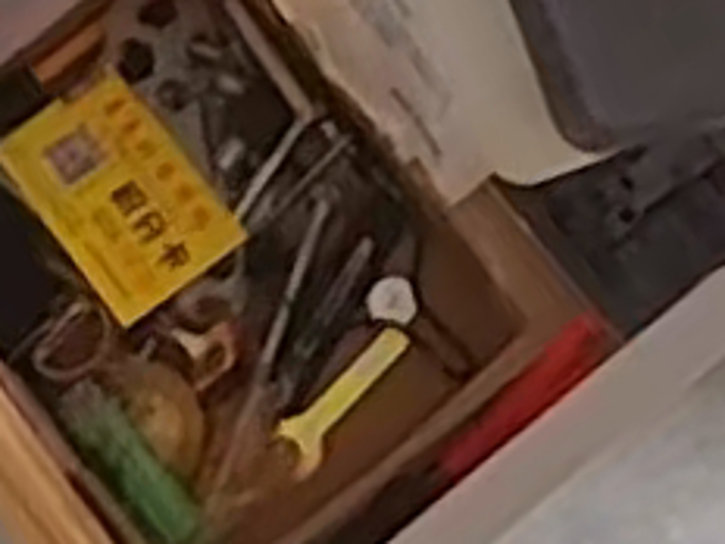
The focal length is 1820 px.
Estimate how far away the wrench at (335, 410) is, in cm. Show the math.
Opposite edges: (407, 337), (290, 455)
True size across the line of sight ≈ 6.1 cm
Size in pixels = √((407 - 290)² + (455 - 337)²) = 166 px
Depth = focal length · true size / size in pixels = 1820 · 6.1 / 166 = 66.9 cm
